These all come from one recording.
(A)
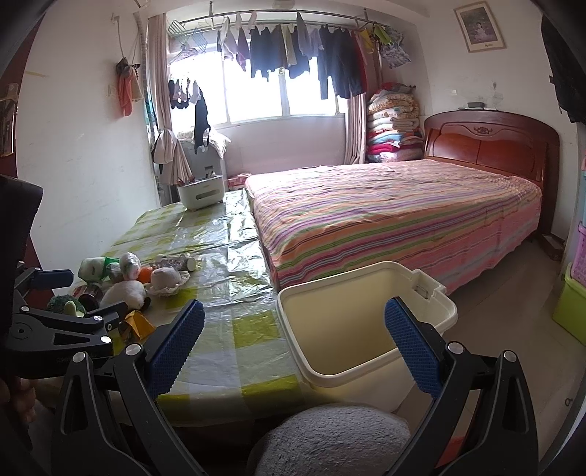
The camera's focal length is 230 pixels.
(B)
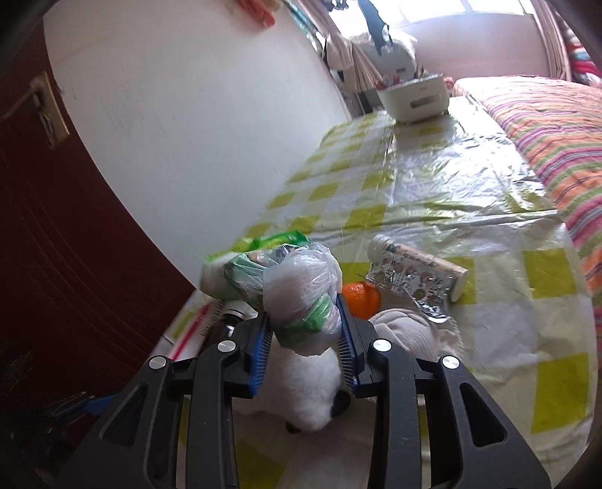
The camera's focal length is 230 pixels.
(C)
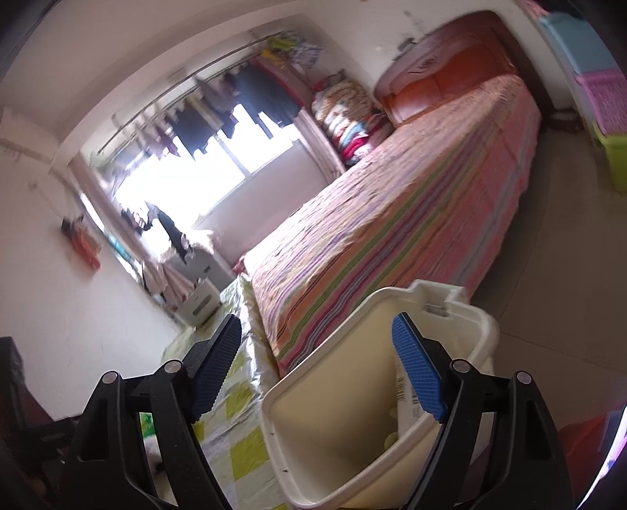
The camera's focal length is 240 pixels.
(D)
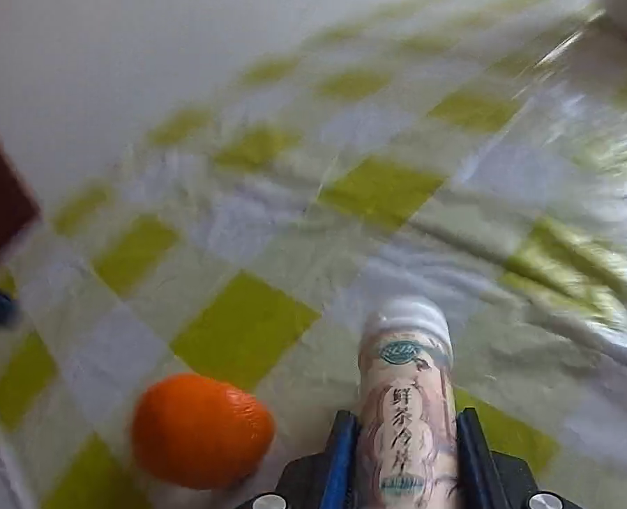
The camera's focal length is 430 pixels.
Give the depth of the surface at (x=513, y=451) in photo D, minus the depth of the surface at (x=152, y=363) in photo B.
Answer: 67 mm.
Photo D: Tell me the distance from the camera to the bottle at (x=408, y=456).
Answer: 95 mm.
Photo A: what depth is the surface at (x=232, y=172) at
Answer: 2764 mm.
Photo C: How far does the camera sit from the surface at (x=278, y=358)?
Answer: 399 mm.
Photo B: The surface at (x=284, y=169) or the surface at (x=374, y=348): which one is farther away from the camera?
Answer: The surface at (x=284, y=169).
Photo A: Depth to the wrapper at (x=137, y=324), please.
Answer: 217 mm.
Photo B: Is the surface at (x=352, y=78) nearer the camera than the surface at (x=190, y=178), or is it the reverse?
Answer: The surface at (x=190, y=178).
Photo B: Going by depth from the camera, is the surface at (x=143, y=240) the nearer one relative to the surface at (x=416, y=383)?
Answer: Nope.
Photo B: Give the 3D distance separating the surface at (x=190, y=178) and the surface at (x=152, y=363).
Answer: 632 mm.
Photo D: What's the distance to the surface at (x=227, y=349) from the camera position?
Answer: 193 mm.
